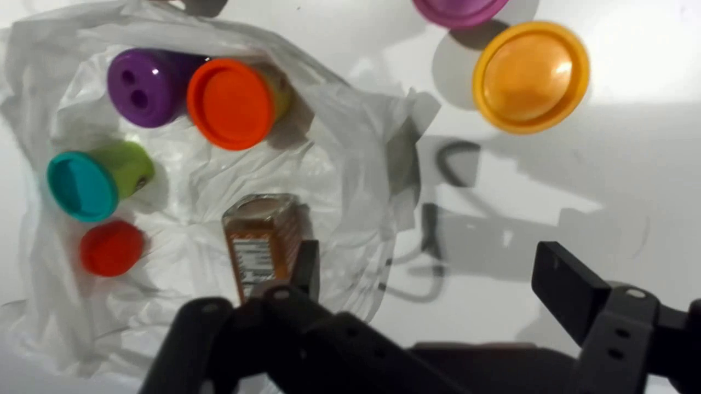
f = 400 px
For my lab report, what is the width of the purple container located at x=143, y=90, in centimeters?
4.6
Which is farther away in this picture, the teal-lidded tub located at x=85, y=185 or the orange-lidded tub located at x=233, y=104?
teal-lidded tub
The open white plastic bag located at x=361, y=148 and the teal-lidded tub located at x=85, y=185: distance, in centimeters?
19.9
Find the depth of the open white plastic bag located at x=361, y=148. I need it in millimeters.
225
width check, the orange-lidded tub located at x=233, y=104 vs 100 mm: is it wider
nope
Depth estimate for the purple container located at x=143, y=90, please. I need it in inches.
9.2
